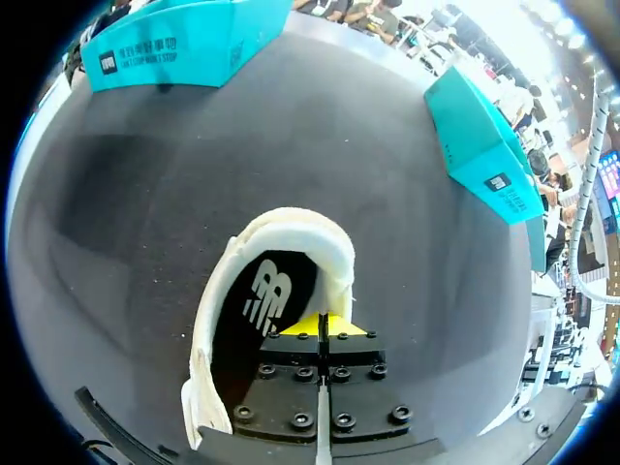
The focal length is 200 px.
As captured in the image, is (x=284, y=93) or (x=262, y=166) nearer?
(x=262, y=166)

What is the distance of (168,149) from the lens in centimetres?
16.5

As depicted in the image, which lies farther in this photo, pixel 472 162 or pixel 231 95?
pixel 472 162

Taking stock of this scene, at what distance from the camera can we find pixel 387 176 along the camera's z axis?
0.259m

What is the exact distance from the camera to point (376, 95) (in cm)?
31.4

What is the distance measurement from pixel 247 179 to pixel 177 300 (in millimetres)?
137

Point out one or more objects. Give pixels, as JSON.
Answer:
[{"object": "dark insole", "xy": [258, 299]}]

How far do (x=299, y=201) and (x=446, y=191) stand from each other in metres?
0.265

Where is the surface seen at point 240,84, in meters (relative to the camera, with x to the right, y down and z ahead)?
(-0.122, -0.224, 0.217)

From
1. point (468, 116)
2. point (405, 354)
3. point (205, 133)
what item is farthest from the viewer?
point (468, 116)

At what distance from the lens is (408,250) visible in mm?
242

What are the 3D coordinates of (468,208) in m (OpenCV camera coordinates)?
(0.285, -0.058, 0.328)

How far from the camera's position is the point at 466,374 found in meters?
0.239

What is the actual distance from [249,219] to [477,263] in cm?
38.0

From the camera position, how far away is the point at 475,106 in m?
0.245

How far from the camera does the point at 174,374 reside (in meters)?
0.120

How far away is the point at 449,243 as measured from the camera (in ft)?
0.912

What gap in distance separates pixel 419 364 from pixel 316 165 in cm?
28.6
